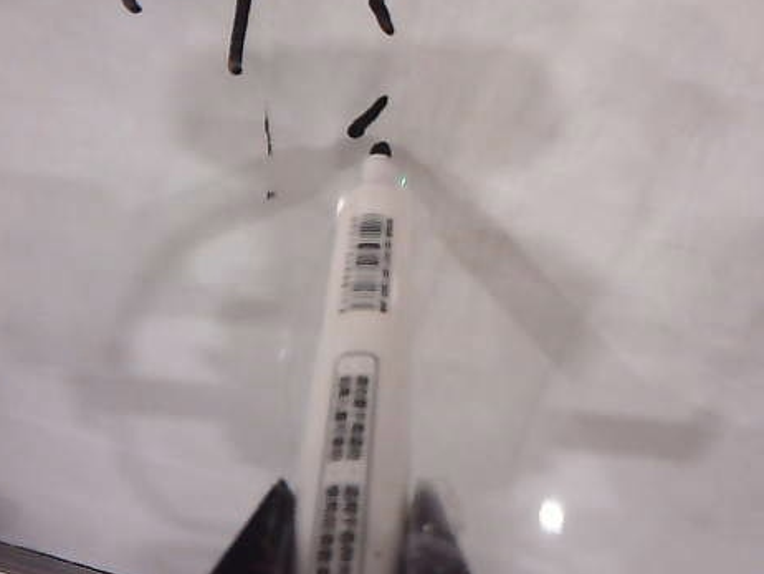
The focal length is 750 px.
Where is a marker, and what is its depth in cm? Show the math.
Location: (356, 349)
Edge pixels: (313, 378), (408, 379)
Apparent size = √((408 − 313)² + (379 − 378)²) = 95 px
Real size ≈ 1.3 cm
Depth = focal length × real size ÷ apparent size = 750 × 1.3 ÷ 95 = 10.3 cm
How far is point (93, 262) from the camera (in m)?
0.20
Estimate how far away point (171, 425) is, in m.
0.23
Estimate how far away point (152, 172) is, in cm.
17.9
